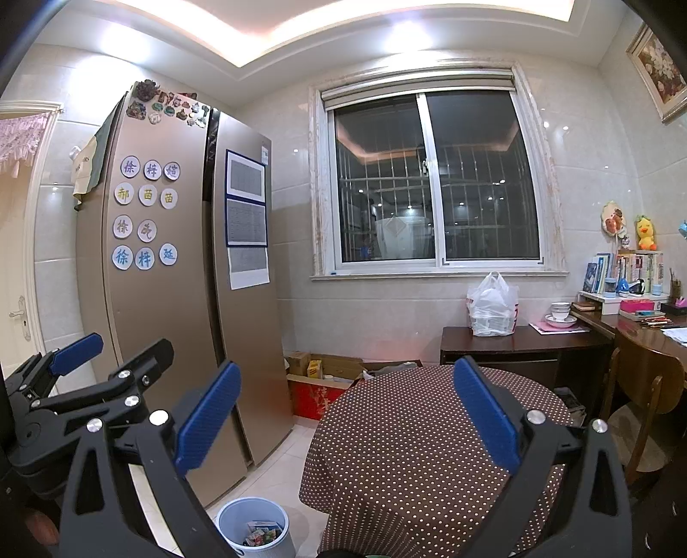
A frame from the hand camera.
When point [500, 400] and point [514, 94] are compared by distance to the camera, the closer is point [500, 400].
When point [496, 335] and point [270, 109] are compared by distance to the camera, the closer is point [496, 335].
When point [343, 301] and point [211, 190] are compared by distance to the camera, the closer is point [211, 190].
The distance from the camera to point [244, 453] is 104.5 cm.
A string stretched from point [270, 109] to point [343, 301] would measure 165.2 cm.
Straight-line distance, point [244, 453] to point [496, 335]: 136.8 cm.
